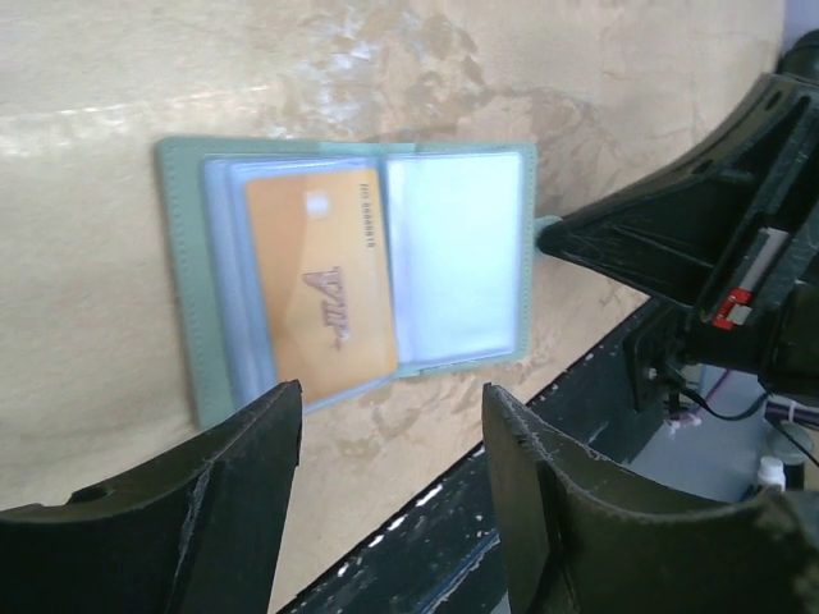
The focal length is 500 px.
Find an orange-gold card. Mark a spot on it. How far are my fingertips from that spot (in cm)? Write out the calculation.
Where the fingertips would meet: pixel (389, 393), depth ≈ 14.8 cm
Orange-gold card: pixel (316, 224), depth ≈ 18.3 cm
Forward = object depth - fingertip depth = 18.3 - 14.8 = 3.5 cm
Right of the fingertips ≈ -2.9 cm
Down from the fingertips ≈ -5.6 cm
Straight-line distance = sqrt(forward^2 + right^2 + down^2) = sqrt(3.5^2 + (-2.9)^2 + (-5.6)^2) = 7.2 cm
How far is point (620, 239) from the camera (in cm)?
23.6
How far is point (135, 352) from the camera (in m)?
0.162
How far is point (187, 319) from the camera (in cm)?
16.9
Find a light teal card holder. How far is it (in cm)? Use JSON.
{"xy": [181, 154], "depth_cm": 16.0}
